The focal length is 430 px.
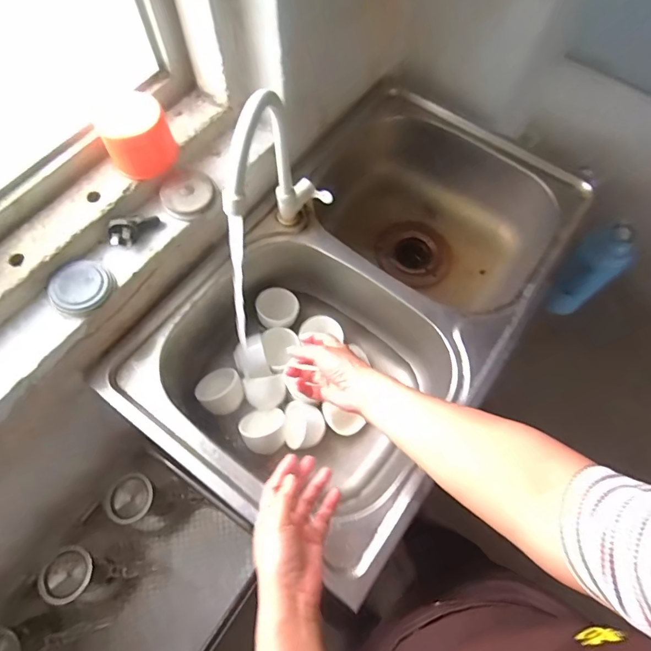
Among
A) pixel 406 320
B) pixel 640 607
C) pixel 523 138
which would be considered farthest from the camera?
pixel 523 138

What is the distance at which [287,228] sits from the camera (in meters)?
0.750

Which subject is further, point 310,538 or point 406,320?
point 406,320

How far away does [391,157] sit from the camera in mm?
921

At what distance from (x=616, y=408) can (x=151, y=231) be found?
1.493 meters

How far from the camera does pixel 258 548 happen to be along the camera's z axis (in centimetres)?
41.9

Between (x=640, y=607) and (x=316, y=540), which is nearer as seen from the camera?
(x=640, y=607)

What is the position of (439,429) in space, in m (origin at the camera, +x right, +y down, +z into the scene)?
(0.105, 0.096, 0.400)

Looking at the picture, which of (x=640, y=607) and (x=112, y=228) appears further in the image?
(x=112, y=228)

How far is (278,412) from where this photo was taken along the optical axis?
2.460 ft

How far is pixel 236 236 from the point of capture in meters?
0.495

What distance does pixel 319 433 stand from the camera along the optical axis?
726 millimetres

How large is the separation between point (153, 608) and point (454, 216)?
981 mm

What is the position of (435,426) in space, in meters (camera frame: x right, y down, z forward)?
(0.102, 0.094, 0.404)

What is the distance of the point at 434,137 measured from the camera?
87.8 cm

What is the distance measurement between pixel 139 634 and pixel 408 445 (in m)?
0.709

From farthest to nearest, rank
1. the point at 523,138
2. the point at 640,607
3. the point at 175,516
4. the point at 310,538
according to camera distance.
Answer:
the point at 523,138, the point at 175,516, the point at 310,538, the point at 640,607

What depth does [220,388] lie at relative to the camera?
2.446 feet

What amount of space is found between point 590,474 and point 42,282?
2.107 ft

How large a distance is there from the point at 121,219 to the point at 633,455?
1609 mm

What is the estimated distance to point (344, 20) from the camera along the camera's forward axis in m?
0.802

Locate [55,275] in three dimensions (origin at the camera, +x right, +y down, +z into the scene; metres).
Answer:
(-0.359, -0.066, 0.579)

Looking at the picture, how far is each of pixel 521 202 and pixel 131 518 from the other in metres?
0.930
